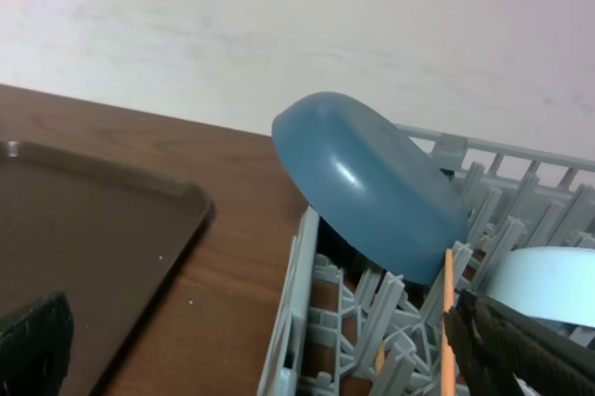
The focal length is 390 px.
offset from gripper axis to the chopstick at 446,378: 4.2 inches to the right and 4.6 inches down.
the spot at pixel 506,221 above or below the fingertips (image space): Above.
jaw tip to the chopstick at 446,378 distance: 6.9 inches.
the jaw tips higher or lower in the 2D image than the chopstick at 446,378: Higher.
